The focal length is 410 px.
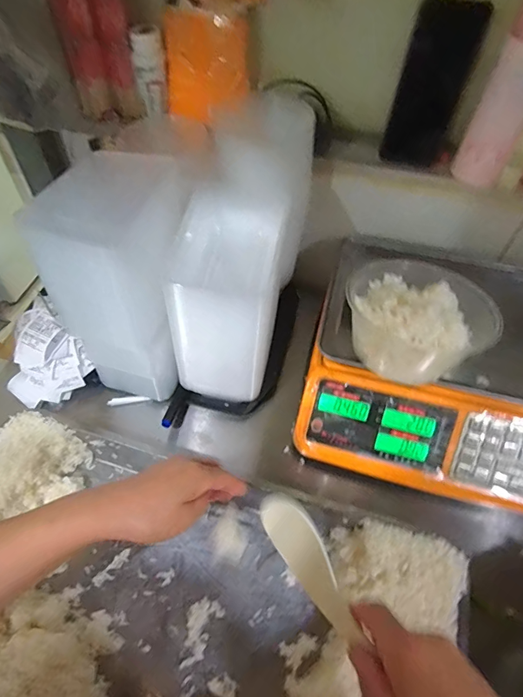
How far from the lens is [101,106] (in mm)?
626

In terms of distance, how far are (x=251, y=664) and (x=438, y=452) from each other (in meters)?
0.334

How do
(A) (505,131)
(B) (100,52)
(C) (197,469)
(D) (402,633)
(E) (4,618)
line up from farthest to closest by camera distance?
1. (B) (100,52)
2. (A) (505,131)
3. (E) (4,618)
4. (C) (197,469)
5. (D) (402,633)

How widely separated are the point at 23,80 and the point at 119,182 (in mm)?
204

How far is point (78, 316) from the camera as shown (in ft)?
1.576

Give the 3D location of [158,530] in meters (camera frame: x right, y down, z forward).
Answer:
(-0.085, 0.150, 0.322)

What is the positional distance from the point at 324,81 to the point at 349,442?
48.8 cm

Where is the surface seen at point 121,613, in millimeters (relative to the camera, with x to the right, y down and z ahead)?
(-160, 302, 438)

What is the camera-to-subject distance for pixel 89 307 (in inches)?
18.36

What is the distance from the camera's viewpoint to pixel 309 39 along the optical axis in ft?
1.833

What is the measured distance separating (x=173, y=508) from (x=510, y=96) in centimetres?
57.0

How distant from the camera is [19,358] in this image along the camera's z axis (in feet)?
1.929

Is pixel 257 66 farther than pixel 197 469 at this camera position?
Yes

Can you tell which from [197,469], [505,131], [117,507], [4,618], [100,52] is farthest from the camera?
[100,52]

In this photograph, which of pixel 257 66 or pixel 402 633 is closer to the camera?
pixel 402 633

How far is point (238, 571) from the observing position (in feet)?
1.570

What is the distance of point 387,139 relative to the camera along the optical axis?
0.590 meters

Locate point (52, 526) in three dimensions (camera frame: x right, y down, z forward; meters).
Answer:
(-0.159, 0.136, 0.295)

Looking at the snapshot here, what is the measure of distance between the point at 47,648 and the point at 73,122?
0.658 meters

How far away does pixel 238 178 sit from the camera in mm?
514

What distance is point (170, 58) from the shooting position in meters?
0.572

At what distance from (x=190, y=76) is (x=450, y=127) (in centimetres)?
34.7

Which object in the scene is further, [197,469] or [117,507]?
[197,469]
